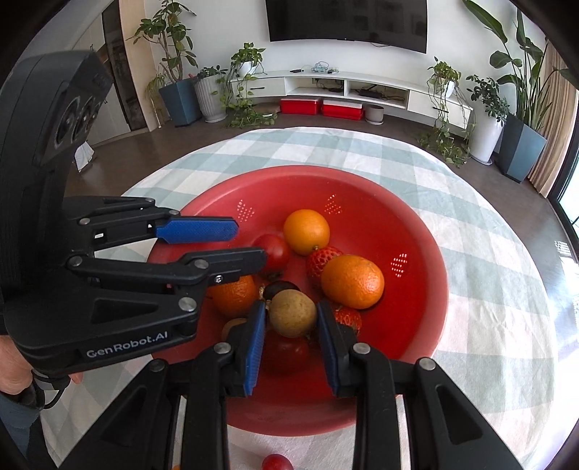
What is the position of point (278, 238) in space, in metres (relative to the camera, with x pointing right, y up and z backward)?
(-0.009, 0.010, -0.172)

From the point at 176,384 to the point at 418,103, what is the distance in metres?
1.865

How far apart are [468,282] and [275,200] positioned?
205mm

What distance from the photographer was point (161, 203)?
0.264m

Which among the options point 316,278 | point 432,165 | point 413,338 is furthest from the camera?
point 432,165

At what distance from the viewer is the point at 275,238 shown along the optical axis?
0.172 meters

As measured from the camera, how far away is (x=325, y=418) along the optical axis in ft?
0.236

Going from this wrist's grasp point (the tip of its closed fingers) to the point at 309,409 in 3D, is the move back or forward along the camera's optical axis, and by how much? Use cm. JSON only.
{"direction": "back", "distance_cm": 5.3}

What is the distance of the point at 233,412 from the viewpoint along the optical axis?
0.076 m

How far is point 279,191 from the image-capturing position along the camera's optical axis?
0.639 feet

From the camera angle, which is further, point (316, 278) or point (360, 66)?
point (360, 66)

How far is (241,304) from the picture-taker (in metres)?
0.138

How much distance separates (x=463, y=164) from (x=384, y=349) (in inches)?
70.58

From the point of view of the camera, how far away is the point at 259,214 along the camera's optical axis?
201mm

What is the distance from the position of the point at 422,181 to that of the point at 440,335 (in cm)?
25.1

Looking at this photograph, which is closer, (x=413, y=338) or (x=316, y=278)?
(x=413, y=338)

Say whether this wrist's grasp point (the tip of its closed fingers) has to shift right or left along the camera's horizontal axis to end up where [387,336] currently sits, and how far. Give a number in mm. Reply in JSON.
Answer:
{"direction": "right", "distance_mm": 57}

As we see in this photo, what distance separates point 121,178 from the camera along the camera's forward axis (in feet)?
4.842

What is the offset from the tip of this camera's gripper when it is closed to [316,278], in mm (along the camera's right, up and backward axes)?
(17, 18, -24)

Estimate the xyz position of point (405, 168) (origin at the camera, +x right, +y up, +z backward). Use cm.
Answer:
(17.2, 12.4, -28.3)

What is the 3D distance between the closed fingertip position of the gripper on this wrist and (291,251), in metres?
0.076

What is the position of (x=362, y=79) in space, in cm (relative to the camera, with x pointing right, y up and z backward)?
(55.1, 130.4, -123.7)

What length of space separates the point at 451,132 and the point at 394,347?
198.4 centimetres

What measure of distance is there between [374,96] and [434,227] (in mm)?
1793

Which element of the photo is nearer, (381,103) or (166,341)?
(166,341)

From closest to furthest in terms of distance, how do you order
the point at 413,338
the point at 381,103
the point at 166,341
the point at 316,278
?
1. the point at 166,341
2. the point at 413,338
3. the point at 316,278
4. the point at 381,103

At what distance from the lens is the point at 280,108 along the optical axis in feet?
5.785
